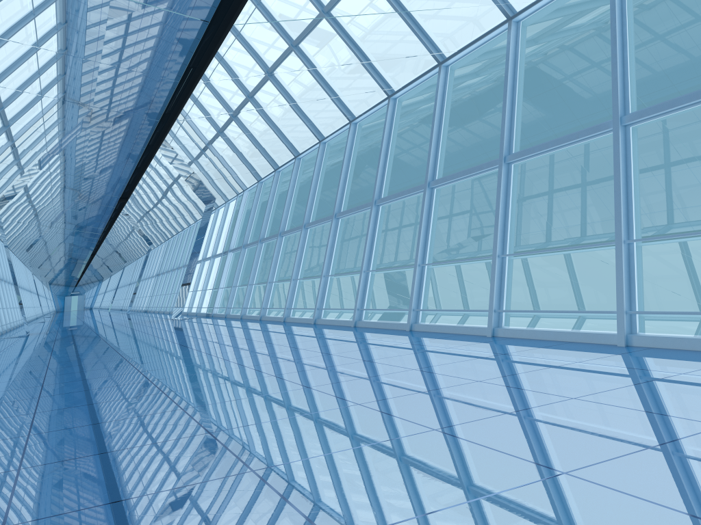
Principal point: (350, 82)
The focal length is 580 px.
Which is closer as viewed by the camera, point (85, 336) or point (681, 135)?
point (85, 336)

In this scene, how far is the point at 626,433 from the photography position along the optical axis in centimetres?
277

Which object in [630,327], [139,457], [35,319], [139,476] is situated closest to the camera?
[139,476]

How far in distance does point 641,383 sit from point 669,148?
56.6 metres

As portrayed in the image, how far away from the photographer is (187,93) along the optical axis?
29.0ft

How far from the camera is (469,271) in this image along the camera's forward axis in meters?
40.3

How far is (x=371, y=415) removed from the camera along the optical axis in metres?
3.60

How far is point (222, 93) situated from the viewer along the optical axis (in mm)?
8824

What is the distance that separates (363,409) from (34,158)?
37.9 feet

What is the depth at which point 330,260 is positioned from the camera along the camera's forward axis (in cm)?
1283

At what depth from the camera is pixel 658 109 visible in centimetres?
602

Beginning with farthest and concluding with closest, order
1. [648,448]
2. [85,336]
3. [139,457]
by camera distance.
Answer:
[85,336] → [139,457] → [648,448]

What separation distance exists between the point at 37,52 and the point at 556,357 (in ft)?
22.6

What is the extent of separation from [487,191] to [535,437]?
4337 centimetres

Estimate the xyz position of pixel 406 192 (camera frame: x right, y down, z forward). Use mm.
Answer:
(1010, 1999, 10491)

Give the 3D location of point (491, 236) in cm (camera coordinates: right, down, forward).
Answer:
(1044, 1145, 4301)

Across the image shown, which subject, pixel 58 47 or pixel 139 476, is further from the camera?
pixel 58 47

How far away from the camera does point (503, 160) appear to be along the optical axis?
808 centimetres

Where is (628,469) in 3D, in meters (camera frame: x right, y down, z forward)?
(1.10, 1.54, 2.29)

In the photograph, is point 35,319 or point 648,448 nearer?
point 648,448

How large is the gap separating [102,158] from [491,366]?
9.81 m

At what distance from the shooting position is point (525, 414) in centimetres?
328

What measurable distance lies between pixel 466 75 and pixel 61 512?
48.2 m
